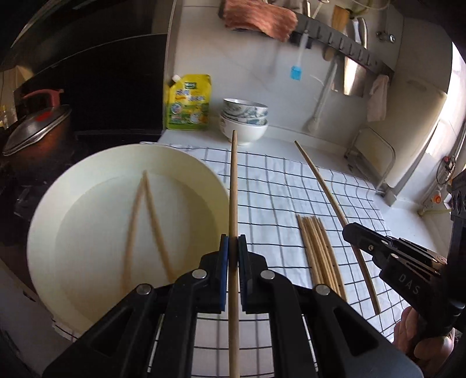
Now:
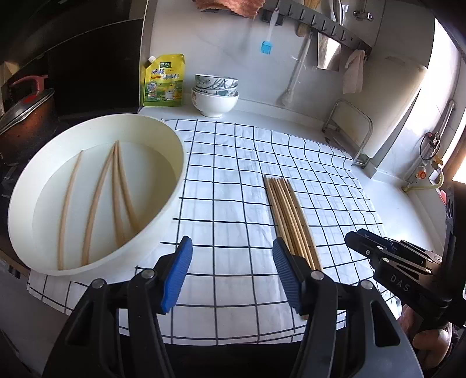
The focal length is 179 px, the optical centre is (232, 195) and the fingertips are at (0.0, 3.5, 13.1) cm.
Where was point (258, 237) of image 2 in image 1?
[295, 281]
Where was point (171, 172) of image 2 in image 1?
[209, 214]
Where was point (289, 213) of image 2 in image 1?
[321, 254]
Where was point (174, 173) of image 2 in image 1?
[214, 216]
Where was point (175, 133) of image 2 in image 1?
[211, 170]
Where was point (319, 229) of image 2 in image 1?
[347, 268]
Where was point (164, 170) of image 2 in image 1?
[201, 212]
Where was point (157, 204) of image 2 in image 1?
[196, 253]
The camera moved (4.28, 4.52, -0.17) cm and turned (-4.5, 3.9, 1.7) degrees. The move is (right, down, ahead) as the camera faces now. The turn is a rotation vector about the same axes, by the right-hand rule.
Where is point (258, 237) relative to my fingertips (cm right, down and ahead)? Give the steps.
In image 1: (295, 281)
Lens distortion: too large to triangulate
Depth by eye ≈ 24.5 cm
Right of the camera ≈ 3.7 cm
Down from the camera ≈ 6.1 cm
Offset = (right, down, depth) - fingertips = (3.7, 6.1, 24.5) - (0.0, 3.5, 13.1) = (3.7, 2.6, 11.4) cm
Is that point where the fingertips would close? no
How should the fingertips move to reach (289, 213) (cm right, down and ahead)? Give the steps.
In image 1: (321, 254)
Lens distortion: too large to triangulate
Depth by eye ≈ 27.4 cm
Right of the camera ≈ 9.0 cm
Down from the camera ≈ 3.0 cm
Offset = (right, down, depth) - fingertips = (9.0, 3.0, 27.4) - (0.0, 3.5, 13.1) = (9.0, -0.5, 14.3) cm
Is that point where the fingertips would close? no
